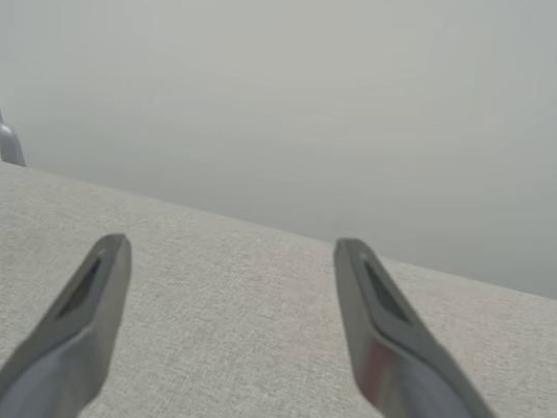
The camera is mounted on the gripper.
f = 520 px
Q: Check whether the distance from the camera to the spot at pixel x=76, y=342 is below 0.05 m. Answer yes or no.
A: No
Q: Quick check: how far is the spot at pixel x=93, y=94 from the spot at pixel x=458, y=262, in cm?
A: Close to 53.8 cm.
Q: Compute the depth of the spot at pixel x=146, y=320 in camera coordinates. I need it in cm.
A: Its depth is about 35.0 cm.
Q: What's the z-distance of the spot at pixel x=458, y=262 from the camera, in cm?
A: About 65.5 cm.
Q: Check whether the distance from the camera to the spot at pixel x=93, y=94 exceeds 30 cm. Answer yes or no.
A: Yes
